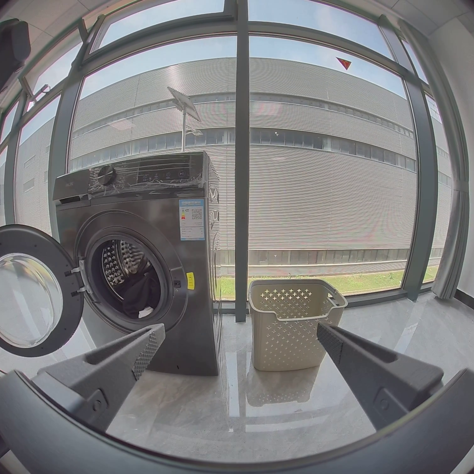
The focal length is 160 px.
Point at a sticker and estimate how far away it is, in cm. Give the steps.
Position in the image: (192, 222)
Endpoints: (191, 199), (192, 240)
Size in pixels = sqrt((192 - 191)**2 + (240 - 199)**2) = 41 px
Physical size ~ 10.9 cm
Depth = focal length * physical size / size in pixels = 160 * 10.9 / 41 = 42.5 cm
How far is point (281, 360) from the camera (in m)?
0.575
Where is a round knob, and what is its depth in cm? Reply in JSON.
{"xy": [107, 174], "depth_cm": 36.7}
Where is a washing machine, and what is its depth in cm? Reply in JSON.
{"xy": [122, 274], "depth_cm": 53.7}
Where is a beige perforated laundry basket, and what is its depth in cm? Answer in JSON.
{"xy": [286, 308], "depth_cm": 77.5}
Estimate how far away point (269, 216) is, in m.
0.915
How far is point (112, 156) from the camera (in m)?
0.888
